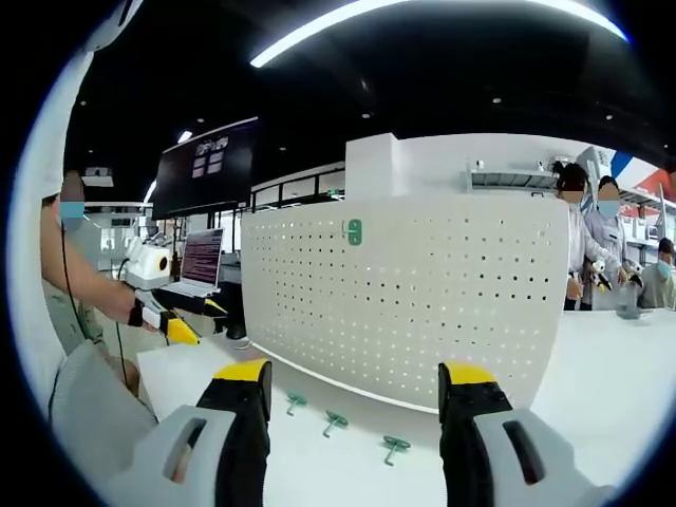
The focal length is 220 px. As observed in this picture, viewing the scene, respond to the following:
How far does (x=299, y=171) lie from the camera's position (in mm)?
4232

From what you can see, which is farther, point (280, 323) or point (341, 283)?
point (280, 323)

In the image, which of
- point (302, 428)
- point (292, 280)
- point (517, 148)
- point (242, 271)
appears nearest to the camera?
point (302, 428)

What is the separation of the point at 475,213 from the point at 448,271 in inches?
3.69

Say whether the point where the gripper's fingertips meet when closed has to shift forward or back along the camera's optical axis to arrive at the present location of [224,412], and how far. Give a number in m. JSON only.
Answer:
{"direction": "back", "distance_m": 0.073}

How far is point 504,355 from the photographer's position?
25.8 cm

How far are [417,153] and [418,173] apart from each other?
0.298m

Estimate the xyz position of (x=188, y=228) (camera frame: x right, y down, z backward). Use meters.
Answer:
(-3.174, -0.603, -3.512)

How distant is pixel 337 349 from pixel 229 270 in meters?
2.879

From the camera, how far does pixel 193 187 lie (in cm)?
69.4

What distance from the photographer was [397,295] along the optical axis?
13.65 inches

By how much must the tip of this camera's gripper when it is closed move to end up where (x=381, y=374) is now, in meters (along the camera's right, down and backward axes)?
(0.045, 0.155, -0.240)

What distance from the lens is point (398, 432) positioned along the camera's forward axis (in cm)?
27.6

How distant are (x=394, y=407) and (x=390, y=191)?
8.750 ft

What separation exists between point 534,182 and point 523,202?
247.6 centimetres

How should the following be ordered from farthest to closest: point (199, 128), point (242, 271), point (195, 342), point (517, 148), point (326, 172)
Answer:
point (326, 172) → point (199, 128) → point (517, 148) → point (242, 271) → point (195, 342)

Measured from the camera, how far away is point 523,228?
241 millimetres

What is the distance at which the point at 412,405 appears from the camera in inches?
13.30

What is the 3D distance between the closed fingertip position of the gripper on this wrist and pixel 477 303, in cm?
23.1

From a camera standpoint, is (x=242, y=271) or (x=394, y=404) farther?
(x=242, y=271)

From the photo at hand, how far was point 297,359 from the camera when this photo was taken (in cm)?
48.1

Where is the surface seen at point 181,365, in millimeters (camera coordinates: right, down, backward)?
(-421, 265, -389)

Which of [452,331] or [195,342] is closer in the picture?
[195,342]

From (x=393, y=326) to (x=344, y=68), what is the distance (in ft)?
8.067

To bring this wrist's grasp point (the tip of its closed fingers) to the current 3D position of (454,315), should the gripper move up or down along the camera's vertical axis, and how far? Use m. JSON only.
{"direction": "down", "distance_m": 0.028}

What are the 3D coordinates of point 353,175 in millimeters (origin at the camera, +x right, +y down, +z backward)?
(37, -1175, -2994)

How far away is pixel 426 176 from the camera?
267.5 cm
